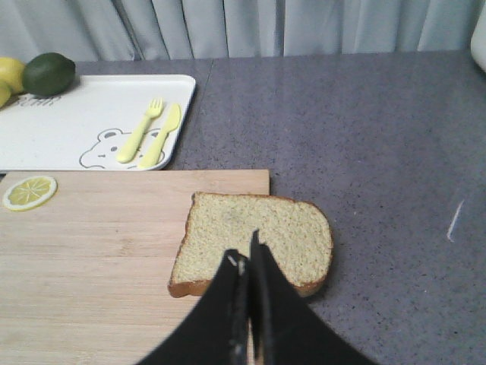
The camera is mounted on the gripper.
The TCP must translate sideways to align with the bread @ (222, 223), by 2.3 cm left.
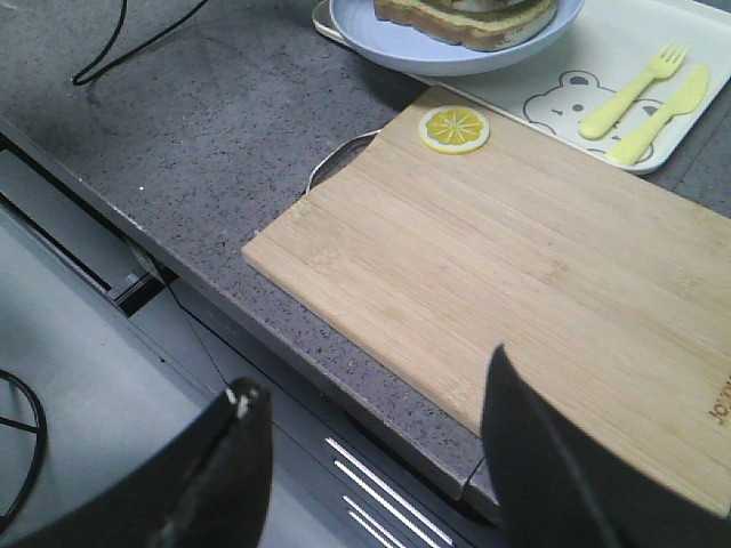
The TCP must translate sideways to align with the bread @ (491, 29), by 10.4 cm right.
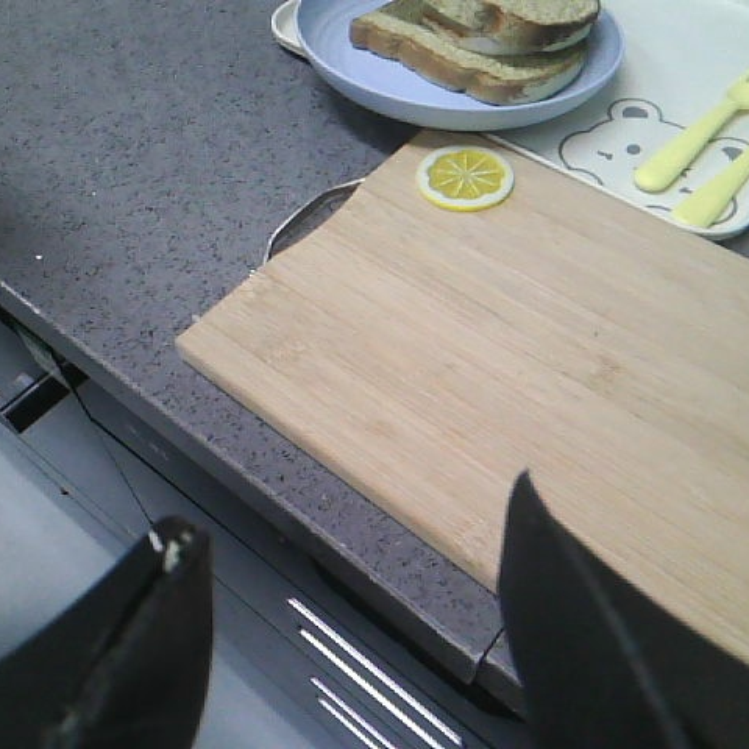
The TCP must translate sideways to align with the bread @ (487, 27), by 8.9 cm right.
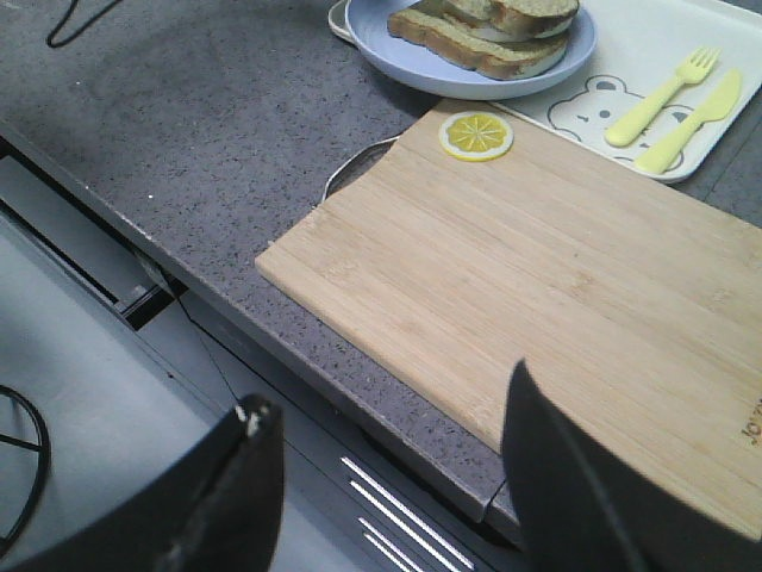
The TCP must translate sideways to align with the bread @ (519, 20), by 10.9 cm right.
